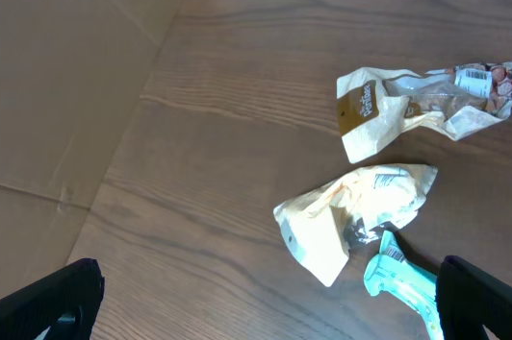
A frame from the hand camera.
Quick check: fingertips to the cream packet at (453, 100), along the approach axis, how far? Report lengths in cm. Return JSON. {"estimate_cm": 30.3}
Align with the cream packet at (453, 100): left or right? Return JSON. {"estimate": "right"}
